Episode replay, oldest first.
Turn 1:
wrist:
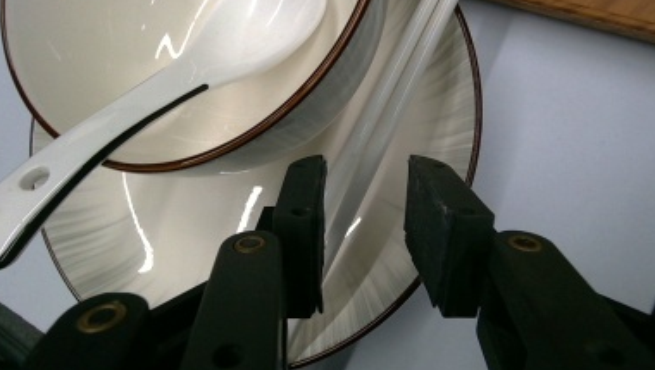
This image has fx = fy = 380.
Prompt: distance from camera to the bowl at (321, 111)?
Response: 9.9 centimetres

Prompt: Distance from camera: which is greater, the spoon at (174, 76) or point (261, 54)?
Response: point (261, 54)

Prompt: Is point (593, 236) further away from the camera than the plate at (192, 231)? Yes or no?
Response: no

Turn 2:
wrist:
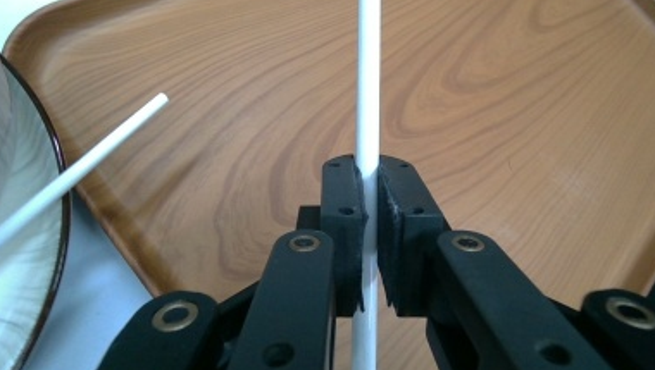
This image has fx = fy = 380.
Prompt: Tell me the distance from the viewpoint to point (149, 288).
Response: 12.9 centimetres

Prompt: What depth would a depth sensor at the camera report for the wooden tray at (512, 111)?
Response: 21.1 centimetres

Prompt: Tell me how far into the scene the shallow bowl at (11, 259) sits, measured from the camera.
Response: 12.6 centimetres

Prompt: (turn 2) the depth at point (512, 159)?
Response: 20.0 centimetres

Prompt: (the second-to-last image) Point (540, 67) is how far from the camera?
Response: 13.9 centimetres

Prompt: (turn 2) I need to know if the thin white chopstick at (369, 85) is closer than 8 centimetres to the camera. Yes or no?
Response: no

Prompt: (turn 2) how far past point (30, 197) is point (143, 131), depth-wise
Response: 3.4 centimetres

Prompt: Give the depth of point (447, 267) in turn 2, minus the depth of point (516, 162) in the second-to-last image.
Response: -6.8 centimetres

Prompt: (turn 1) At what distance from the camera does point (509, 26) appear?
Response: 14.3 centimetres

